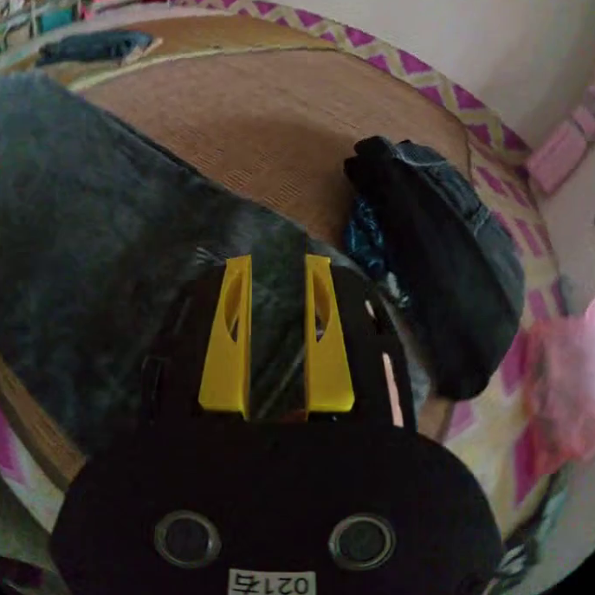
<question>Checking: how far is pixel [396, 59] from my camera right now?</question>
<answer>Pixel [396, 59] is at a depth of 1.036 m.</answer>
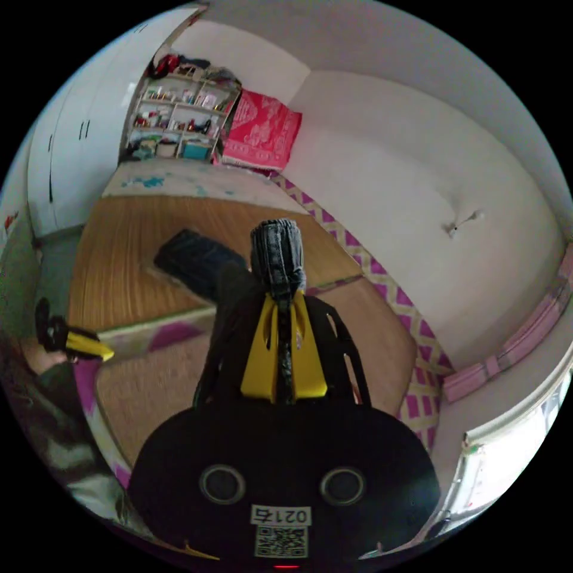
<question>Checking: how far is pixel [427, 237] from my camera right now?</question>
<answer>Pixel [427, 237] is at a depth of 1.249 m.</answer>
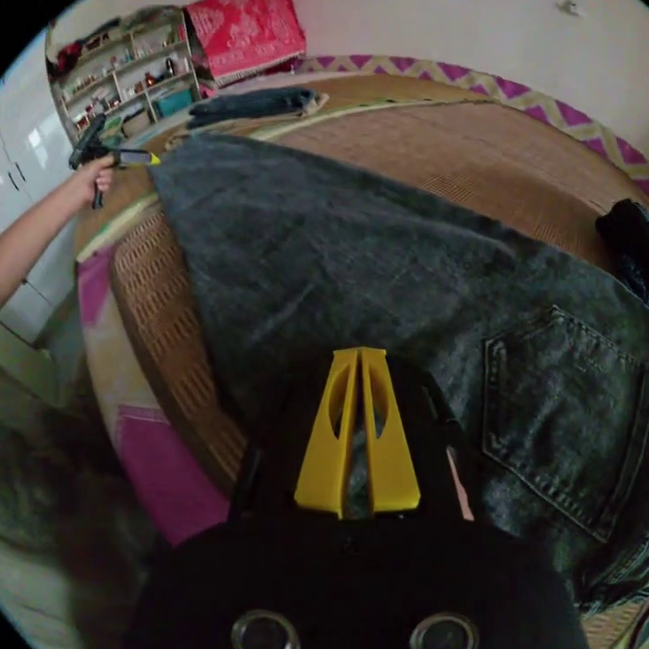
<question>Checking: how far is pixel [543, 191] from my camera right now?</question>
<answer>Pixel [543, 191] is at a depth of 0.353 m.</answer>
